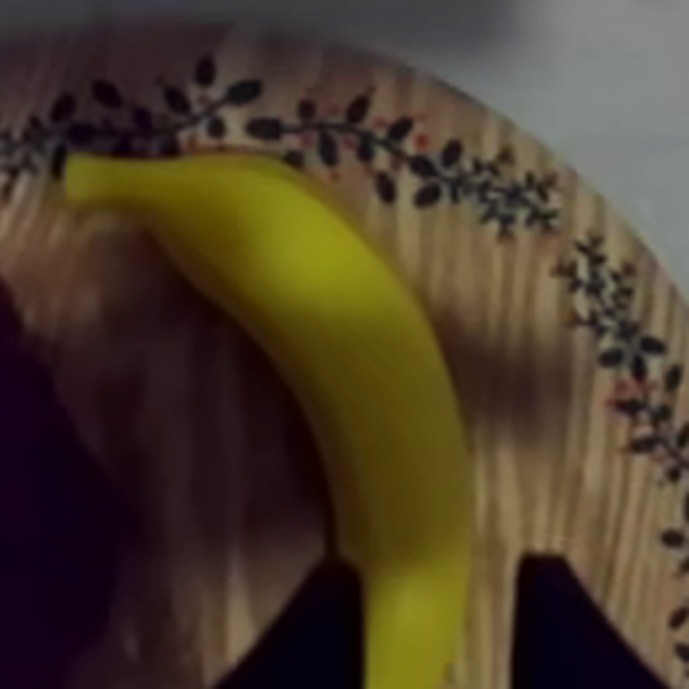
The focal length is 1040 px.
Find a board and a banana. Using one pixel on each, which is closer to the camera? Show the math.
Board: pixel (653, 403), depth ~ 26.1 cm
Banana: pixel (328, 349), depth ~ 20.5 cm
Comparison: 20.5 < 26.1
Closer to the camera: banana
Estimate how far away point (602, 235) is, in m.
0.251
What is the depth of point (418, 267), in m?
0.238
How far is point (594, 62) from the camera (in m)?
0.256
